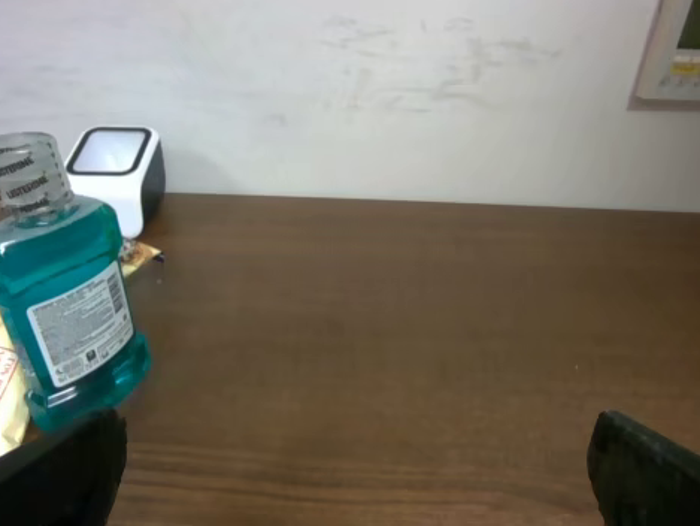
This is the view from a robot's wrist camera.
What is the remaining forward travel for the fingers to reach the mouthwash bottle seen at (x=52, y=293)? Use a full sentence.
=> To be level with the mouthwash bottle seen at (x=52, y=293), the gripper must still advance 15.0 centimeters.
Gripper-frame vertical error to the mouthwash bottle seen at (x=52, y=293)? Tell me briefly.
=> Move 5.3 centimeters down.
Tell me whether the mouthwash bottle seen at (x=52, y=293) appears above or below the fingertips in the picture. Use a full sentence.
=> In the picture, the mouthwash bottle seen at (x=52, y=293) is above the fingertips.
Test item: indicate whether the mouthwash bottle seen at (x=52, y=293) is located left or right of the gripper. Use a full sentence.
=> Horizontally, the mouthwash bottle seen at (x=52, y=293) is offset from the gripper to the left.
